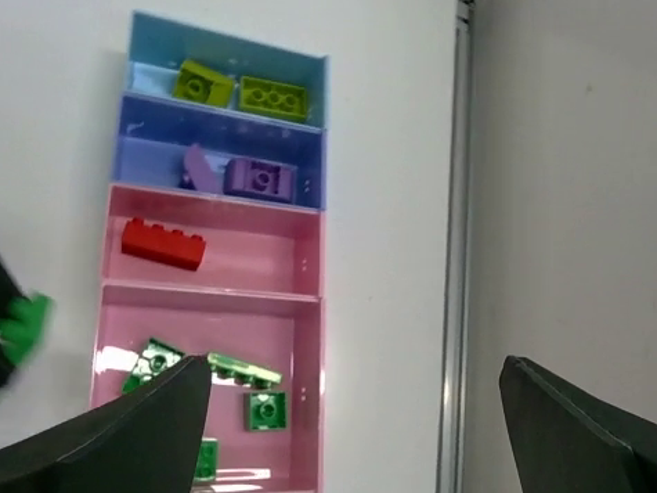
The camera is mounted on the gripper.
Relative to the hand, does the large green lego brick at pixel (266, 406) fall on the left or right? Left
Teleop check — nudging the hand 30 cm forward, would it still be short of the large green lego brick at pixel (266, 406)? Nope
